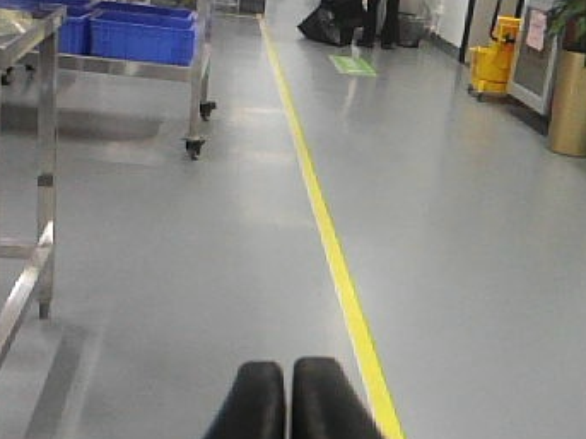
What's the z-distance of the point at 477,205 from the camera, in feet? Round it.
11 ft
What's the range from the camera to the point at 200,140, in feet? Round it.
12 ft
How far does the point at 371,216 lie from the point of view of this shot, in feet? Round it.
10 ft
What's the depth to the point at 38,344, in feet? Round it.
7 ft
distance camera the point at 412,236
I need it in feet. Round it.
10 ft
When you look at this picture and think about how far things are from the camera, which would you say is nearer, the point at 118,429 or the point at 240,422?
the point at 240,422
